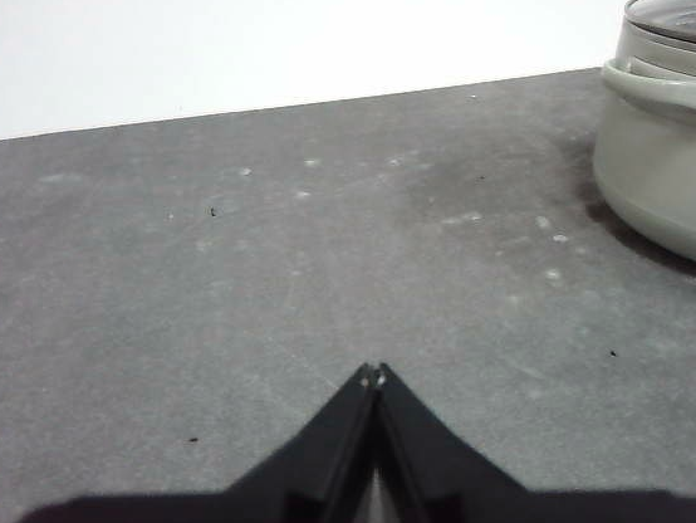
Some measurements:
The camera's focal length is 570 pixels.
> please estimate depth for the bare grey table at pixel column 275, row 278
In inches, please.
15.2 inches
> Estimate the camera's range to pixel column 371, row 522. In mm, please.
232 millimeters
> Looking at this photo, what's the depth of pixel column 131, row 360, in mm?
325 millimeters
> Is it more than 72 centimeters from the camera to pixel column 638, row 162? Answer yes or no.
No
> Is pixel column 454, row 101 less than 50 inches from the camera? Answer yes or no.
Yes
